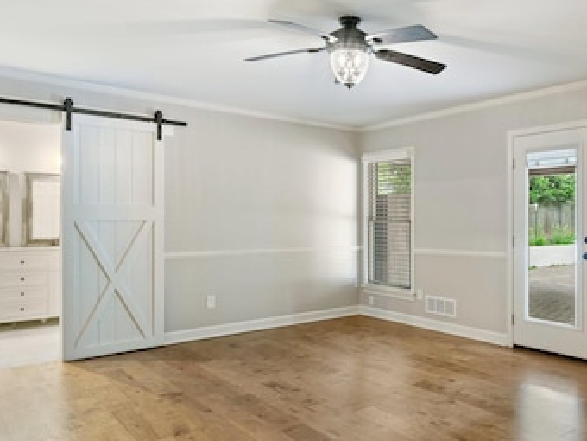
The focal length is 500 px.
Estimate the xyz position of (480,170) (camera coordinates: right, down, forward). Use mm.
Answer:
(2054, -550, 5194)

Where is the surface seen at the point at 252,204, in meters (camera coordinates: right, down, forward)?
(-0.43, -0.18, 6.09)

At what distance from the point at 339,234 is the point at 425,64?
3802mm

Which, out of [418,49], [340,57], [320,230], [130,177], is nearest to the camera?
[340,57]

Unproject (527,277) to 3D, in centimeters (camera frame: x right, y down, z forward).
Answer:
(237, 58, 471)

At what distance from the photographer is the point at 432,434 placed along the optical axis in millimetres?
2929

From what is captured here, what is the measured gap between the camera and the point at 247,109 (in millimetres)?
5968

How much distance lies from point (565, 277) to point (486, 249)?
95cm

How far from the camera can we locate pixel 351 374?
13.9ft

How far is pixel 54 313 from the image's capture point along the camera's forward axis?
720 cm

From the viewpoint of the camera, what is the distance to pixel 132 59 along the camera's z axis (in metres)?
4.35

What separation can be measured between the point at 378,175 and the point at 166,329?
3204mm

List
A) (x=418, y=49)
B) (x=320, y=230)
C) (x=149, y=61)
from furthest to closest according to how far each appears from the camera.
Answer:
(x=320, y=230)
(x=149, y=61)
(x=418, y=49)

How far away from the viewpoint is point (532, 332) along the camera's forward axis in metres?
4.61

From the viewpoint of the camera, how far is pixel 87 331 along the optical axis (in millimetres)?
5182

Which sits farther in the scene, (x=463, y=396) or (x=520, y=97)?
(x=520, y=97)

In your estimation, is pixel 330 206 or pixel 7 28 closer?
pixel 7 28

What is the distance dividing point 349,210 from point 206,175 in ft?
6.61

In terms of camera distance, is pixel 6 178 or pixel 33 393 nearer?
pixel 33 393

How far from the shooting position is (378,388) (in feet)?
12.6

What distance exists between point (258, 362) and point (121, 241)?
1849 millimetres

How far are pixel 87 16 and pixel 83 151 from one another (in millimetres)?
1959

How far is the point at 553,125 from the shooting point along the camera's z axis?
4447mm
